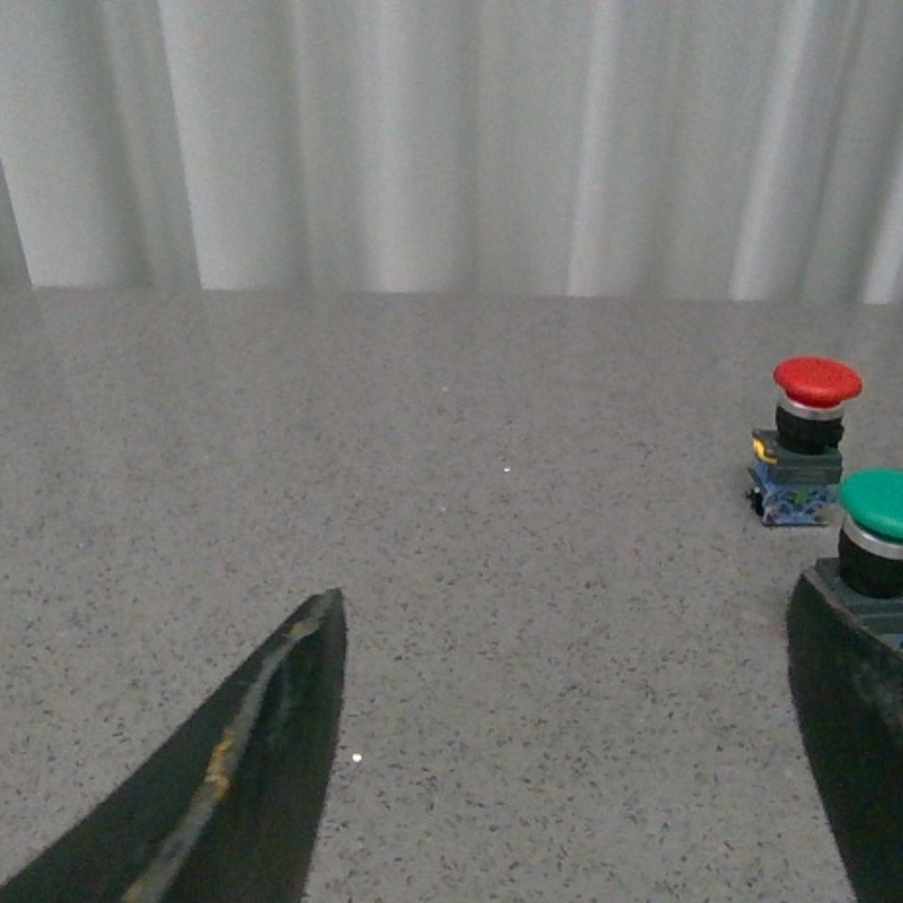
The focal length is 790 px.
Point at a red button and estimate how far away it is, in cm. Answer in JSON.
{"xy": [815, 381], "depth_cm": 34.8}
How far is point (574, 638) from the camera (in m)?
0.311
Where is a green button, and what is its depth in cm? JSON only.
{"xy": [898, 505], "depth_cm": 26.4}
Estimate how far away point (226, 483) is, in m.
0.408
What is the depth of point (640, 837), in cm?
23.8
